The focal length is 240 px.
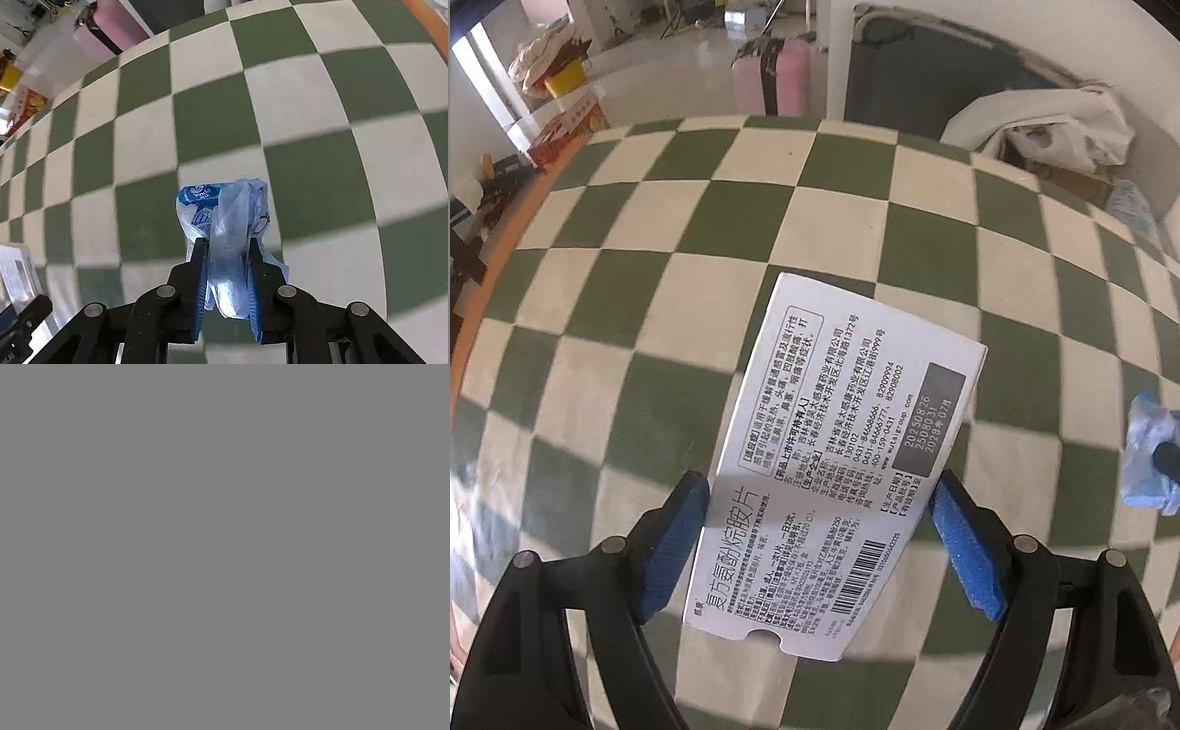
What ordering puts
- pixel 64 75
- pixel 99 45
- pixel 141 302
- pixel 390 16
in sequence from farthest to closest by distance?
pixel 64 75
pixel 99 45
pixel 390 16
pixel 141 302

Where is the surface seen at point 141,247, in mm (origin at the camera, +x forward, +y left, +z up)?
(199, 75, -60)

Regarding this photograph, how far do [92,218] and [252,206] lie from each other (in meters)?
0.185

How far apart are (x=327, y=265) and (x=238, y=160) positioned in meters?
0.107

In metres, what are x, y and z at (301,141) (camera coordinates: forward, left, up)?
(0.176, -0.060, 0.032)

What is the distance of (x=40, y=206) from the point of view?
246 millimetres

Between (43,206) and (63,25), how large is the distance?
3182 mm

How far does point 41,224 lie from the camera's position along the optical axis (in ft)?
0.790

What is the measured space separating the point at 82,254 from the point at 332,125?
274mm

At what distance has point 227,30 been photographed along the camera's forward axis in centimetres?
21.5

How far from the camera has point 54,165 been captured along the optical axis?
0.823 feet

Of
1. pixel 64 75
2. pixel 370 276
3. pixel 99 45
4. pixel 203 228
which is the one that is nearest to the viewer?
pixel 203 228

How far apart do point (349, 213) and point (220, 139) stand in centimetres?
11.9

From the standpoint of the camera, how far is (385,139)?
0.155 metres

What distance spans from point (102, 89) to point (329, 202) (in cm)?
27.6

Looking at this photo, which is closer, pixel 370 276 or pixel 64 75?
pixel 370 276

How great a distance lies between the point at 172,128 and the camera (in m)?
0.210

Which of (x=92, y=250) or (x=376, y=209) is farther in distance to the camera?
(x=92, y=250)

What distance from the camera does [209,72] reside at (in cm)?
20.9

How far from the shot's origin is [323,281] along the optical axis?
152 mm

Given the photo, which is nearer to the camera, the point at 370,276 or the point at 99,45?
the point at 370,276

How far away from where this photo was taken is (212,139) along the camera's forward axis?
197 millimetres

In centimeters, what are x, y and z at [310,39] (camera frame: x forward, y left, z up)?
(18.6, -8.2, 13.6)
